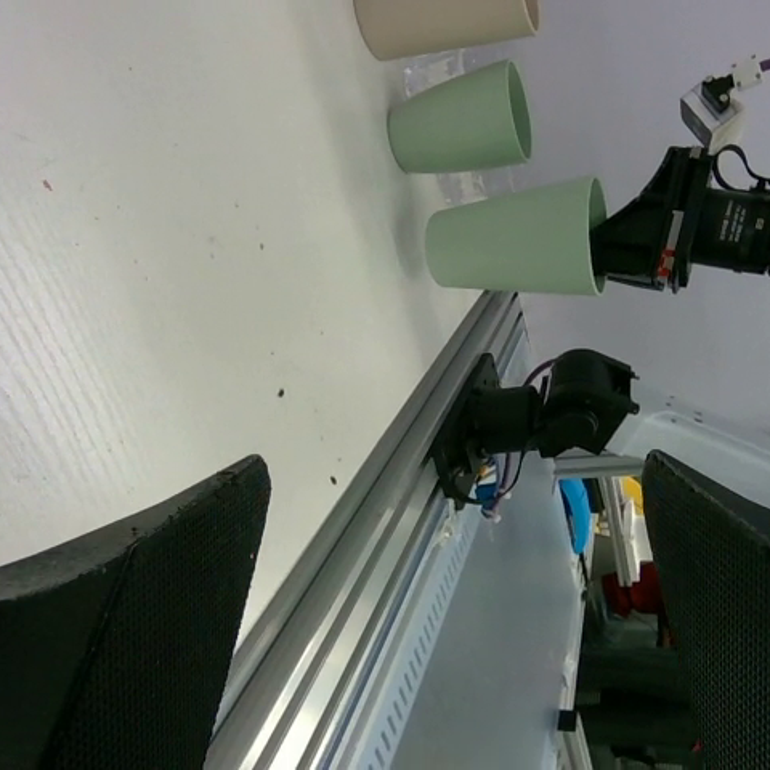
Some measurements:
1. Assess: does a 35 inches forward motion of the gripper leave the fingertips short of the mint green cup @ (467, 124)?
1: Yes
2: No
2
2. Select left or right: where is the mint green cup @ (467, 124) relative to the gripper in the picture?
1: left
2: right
2
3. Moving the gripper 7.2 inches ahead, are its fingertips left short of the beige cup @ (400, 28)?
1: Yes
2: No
1
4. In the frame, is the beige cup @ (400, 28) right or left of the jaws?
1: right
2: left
2
